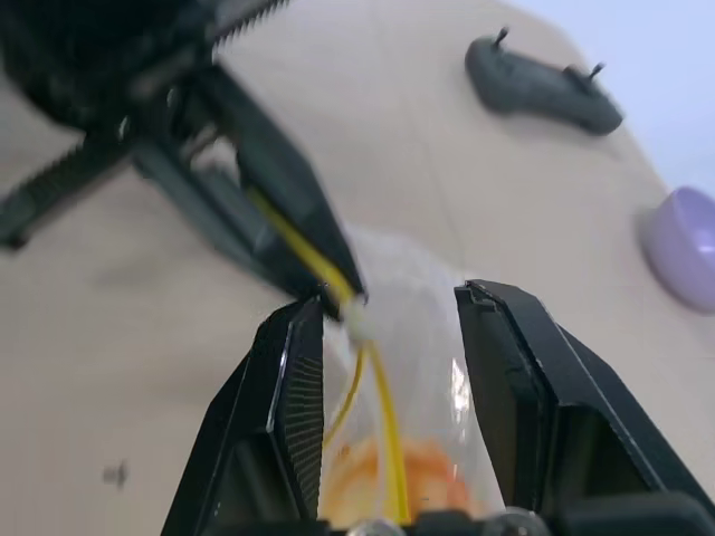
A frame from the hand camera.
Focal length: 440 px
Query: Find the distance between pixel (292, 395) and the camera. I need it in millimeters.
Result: 68 millimeters.
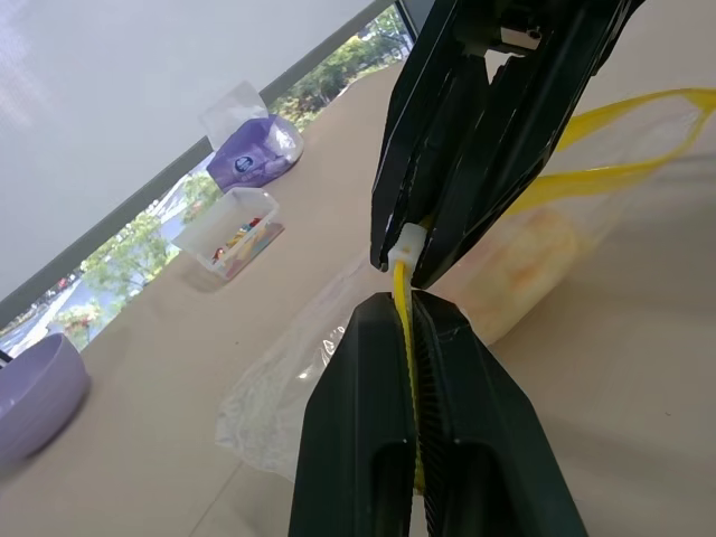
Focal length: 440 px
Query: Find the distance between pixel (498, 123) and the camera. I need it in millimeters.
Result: 91 millimeters.
